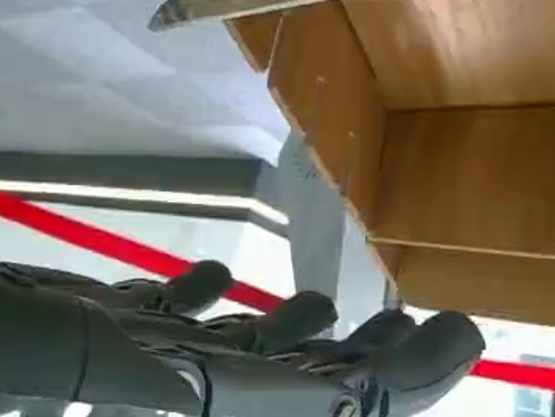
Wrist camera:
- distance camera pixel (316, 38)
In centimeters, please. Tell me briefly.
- 21.5 cm from the camera.
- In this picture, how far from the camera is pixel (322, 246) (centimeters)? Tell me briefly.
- Maybe 138.7 cm.
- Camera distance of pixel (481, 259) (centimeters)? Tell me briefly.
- Roughly 24.5 cm from the viewpoint.
